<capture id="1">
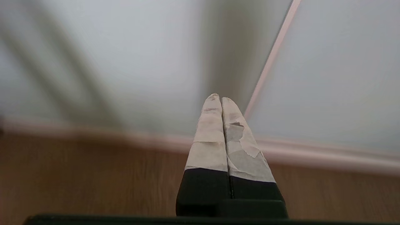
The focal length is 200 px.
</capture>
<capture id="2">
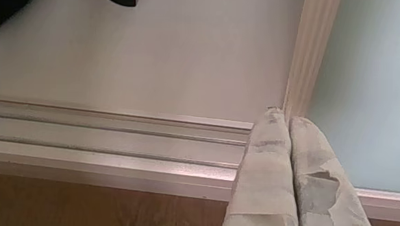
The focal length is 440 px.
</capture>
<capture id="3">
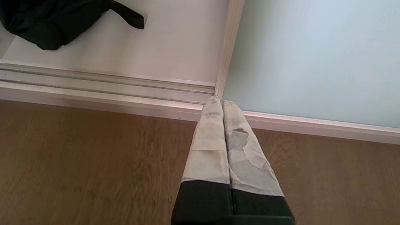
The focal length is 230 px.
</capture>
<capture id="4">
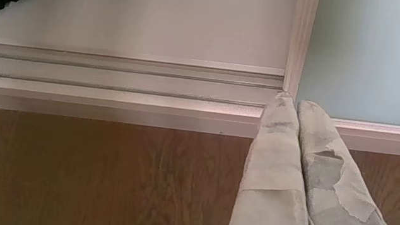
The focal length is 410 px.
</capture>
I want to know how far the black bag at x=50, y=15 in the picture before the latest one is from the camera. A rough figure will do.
734 mm.

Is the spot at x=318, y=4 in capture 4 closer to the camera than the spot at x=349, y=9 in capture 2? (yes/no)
No.

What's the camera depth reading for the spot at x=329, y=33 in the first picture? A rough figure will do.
315 mm.

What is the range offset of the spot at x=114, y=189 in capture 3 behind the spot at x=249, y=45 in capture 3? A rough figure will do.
210 mm.

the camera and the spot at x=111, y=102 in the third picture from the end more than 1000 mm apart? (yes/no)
No.

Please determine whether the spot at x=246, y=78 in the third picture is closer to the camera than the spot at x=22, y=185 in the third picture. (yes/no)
Yes.

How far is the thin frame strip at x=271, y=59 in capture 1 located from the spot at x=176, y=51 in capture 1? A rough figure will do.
175 mm.

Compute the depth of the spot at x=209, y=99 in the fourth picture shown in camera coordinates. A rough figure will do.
726 mm.

